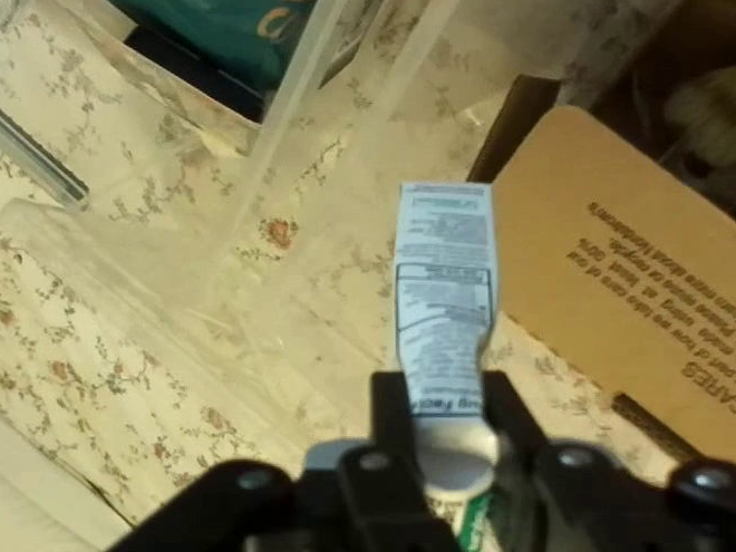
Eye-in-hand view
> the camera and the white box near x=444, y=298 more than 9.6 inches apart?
No
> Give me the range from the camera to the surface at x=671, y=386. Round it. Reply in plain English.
The camera is 16 inches from the surface at x=671, y=386.
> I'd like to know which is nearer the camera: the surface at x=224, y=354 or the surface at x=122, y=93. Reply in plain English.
The surface at x=122, y=93 is in front.
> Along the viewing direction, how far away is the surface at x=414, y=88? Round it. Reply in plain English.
Approximately 27 inches.
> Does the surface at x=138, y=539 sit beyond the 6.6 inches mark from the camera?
No
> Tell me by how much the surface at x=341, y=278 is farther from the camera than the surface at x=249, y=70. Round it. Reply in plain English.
My estimate is 13 inches.
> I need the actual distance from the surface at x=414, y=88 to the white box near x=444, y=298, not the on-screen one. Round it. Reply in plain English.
That's roughly 21 inches.
